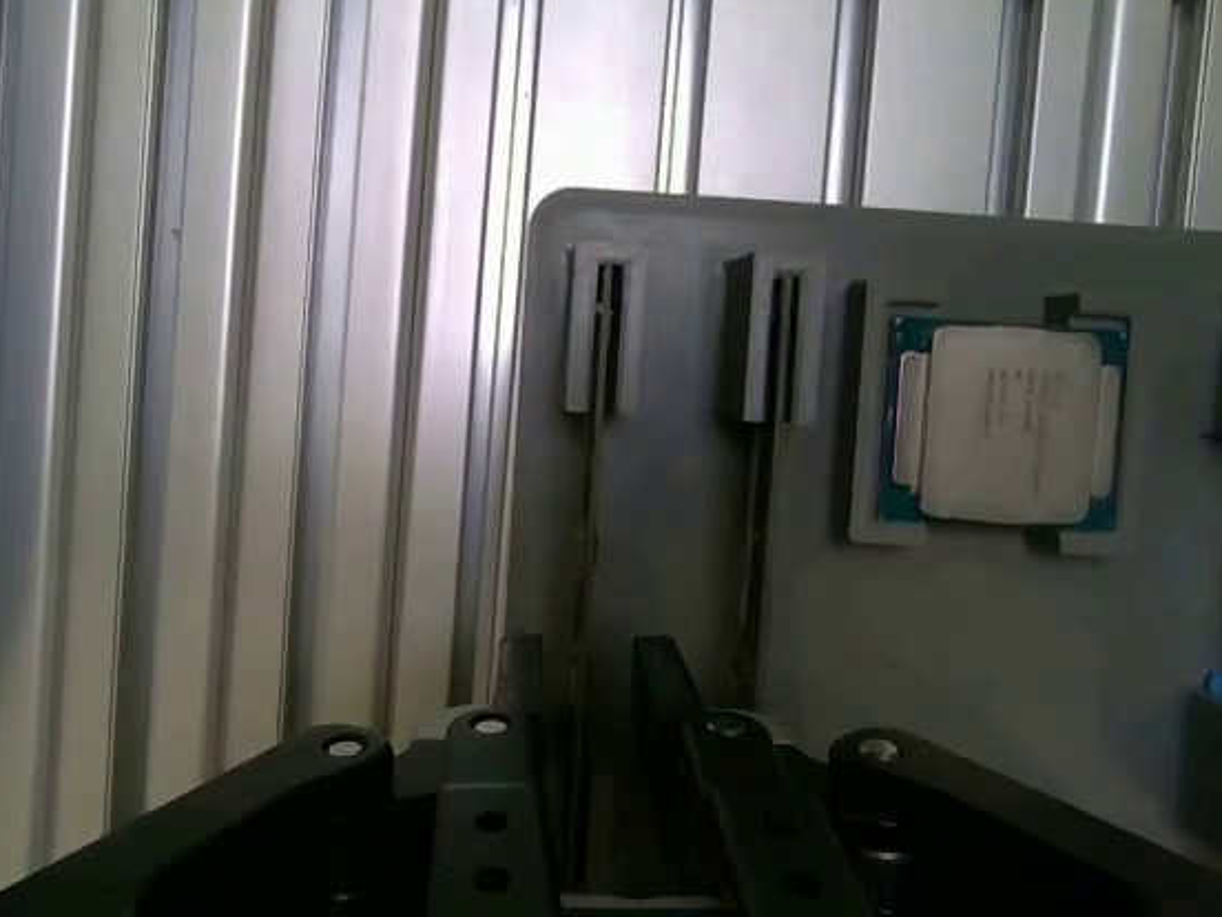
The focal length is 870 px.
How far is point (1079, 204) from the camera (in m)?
0.21
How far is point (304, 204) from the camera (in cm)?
20.5
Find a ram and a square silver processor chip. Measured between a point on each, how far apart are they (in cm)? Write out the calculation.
Ram: pixel (589, 519), depth ≈ 19.6 cm
Square silver processor chip: pixel (1008, 424), depth ≈ 18.7 cm
Offset in the image plane ≈ 9.2 cm
Depth offset = 19.6 - 18.7 = 0.9 cm
Total distance = sqrt(offset in the image plane^2 + depth offset^2) = sqrt(9.2^2 + 0.9^2) = 9.2 cm
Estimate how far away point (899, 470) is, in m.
0.19
